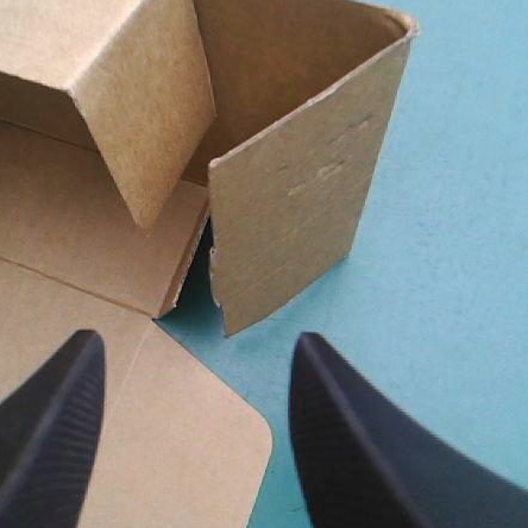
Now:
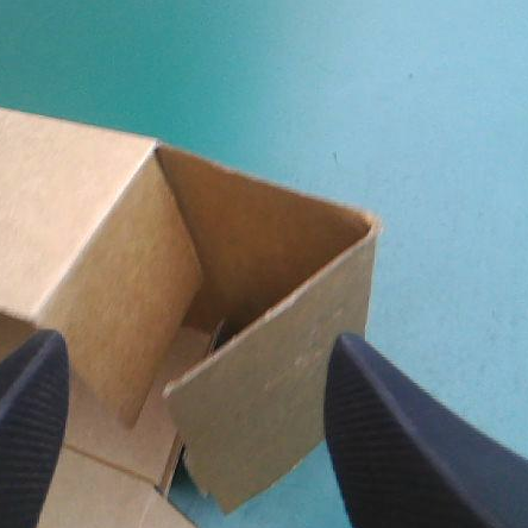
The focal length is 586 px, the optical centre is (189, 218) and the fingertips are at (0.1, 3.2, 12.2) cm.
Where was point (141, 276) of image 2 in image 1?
[164, 87]
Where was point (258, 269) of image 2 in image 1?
[276, 99]
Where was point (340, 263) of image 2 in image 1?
[379, 59]
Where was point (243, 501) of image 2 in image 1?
[244, 326]
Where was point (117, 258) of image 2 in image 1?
[143, 59]
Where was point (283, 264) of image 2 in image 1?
[303, 91]
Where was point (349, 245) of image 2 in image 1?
[386, 46]
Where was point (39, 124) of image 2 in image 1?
out of view
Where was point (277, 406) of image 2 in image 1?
[293, 221]
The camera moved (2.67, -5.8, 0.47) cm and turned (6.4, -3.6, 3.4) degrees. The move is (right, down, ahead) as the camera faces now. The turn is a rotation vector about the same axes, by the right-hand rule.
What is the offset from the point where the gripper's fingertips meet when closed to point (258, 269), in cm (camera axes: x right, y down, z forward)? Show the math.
In image 1: (276, 99)
Lens distortion: small
With the camera's turn undone = (276, 99) rotated by (-6.4, 3.6, -3.4) degrees = (307, 159)
Disparity in y = 159 - 269 = -110 px
Pixels from centre = 159 - 218 = -59 px
Depth = (focal length * move down - pixels from centre * move ahead) / disparity = (586 * (-5.8) - (-59) * 0.47) / (-110) = (-3398.8 - (-27.73)) / (-110) = -3371.07 / (-110) = 30.6 cm
Right of the camera = (x - centre x) * depth / focal length = (258 - 189) * 30.6 / 586 = 3.6 cm
Down from the camera = (y - centre y) * depth / focal length = (269 - 218) * 30.6 / 586 = 2.7 cm
Offset = (right, down, depth) - fingertips = (3.6, 2.7, 30.6) - (0.1, 3.2, 12.2) = (3.5, -0.5, 18.4) cm
Between the fingers? no
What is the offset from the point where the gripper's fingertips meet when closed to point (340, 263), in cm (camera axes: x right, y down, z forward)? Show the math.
In image 1: (379, 59)
Lens distortion: small
With the camera's turn undone = (379, 59) rotated by (-6.4, 3.6, -3.4) degrees = (407, 113)
Disparity in y = 113 - 263 = -150 px
Pixels from centre = 113 - 218 = -105 px
Depth = (focal length * move down - pixels from centre * move ahead) / disparity = (586 * (-5.8) - (-105) * 0.47) / (-150) = (-3398.8 - (-49.35)) / (-150) = -3349.45 / (-150) = 22.3 cm
Right of the camera = (x - centre x) * depth / focal length = (340 - 189) * 22.3 / 586 = 5.7 cm
Down from the camera = (y - centre y) * depth / focal length = (263 - 218) * 22.3 / 586 = 1.7 cm
Offset = (right, down, depth) - fingertips = (5.7, 1.7, 22.3) - (0.1, 3.2, 12.2) = (5.6, -1.5, 10.1) cm
Between the fingers? no
